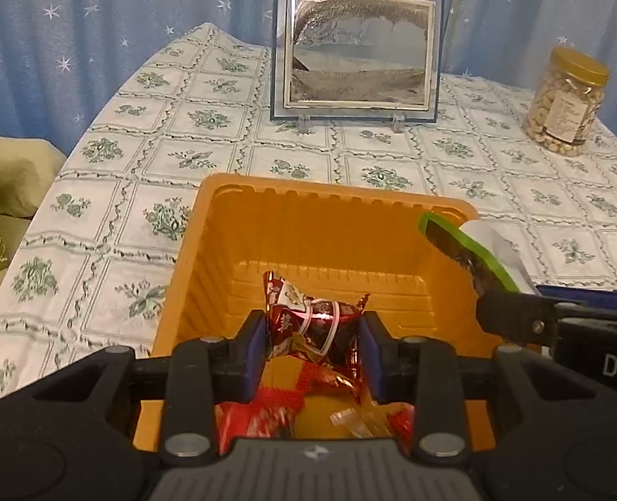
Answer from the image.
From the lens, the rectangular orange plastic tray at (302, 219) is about thirteen inches away.
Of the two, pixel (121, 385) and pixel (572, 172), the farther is pixel (572, 172).
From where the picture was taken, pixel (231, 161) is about seventeen inches away.
